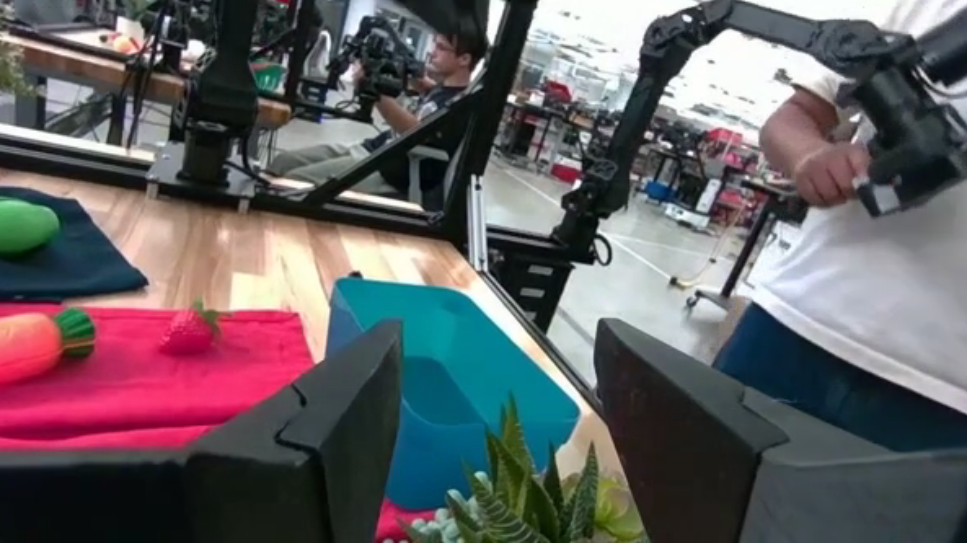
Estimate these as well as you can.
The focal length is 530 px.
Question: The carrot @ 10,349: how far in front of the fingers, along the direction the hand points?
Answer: 169 mm

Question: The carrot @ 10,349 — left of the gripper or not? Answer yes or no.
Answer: yes

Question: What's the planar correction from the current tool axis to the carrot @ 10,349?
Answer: 272 mm to the left, 100 mm down

